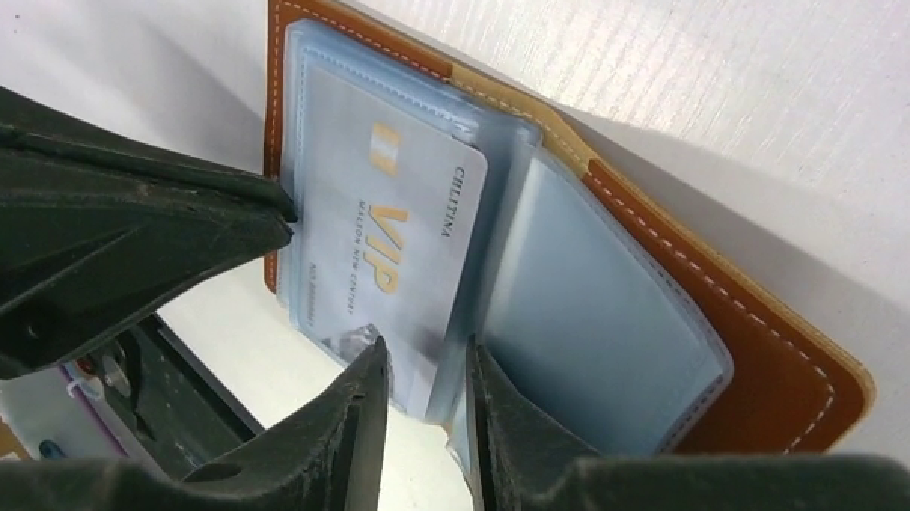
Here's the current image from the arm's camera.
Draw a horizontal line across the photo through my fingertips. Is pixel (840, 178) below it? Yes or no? No.
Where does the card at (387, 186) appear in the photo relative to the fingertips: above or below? Above.
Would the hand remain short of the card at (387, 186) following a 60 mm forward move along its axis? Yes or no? No.
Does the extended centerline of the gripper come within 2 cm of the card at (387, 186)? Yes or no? No.
